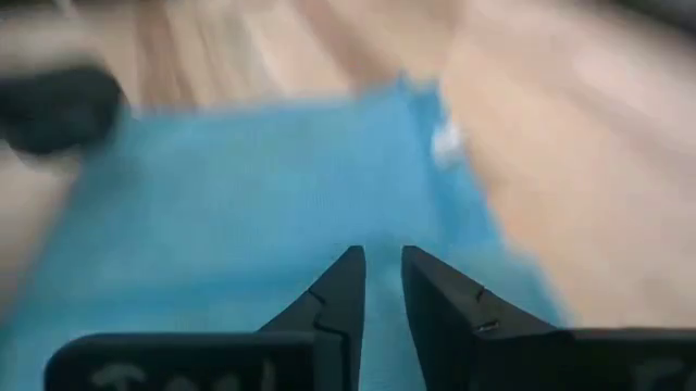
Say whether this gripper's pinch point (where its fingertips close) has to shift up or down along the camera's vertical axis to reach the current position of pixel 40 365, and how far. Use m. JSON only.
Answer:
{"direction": "down", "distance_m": 0.043}

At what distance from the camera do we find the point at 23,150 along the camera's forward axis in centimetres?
13.7

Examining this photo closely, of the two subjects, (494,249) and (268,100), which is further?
(268,100)

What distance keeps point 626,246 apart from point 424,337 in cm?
11.7

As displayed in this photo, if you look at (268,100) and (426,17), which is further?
(426,17)

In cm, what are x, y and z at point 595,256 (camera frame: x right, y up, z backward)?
(10.1, -2.5, -14.4)

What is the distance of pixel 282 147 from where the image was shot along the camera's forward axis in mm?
193

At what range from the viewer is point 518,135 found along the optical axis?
0.191m

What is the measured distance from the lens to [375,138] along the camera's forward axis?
0.637ft

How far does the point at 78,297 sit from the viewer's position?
0.143m

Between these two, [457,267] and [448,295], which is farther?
[457,267]

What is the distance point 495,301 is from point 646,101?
0.212 m

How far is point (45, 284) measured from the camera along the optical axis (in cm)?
14.8

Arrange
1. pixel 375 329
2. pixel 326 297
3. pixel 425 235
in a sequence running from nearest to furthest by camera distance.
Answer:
pixel 326 297 < pixel 375 329 < pixel 425 235

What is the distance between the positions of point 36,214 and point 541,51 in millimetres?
316

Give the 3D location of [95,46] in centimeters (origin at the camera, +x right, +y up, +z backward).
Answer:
(-20.2, 12.0, -27.8)

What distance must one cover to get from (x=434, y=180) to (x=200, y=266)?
11.4 cm

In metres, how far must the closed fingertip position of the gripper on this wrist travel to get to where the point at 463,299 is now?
0.041

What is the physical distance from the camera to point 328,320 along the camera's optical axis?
0.061m

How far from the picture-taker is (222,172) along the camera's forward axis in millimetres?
184

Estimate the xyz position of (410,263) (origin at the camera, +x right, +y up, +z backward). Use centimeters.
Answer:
(1.6, -1.7, -9.3)

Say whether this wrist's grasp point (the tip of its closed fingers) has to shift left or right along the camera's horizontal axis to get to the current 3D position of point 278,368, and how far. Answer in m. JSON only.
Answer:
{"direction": "left", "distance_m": 0.018}

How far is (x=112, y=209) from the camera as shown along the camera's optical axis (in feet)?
0.565

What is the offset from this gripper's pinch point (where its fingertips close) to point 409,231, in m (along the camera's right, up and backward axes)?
(0.016, 0.003, -0.046)

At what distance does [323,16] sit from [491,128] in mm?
177

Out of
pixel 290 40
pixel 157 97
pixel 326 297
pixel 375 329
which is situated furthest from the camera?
pixel 290 40

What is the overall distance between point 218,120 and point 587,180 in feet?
0.663
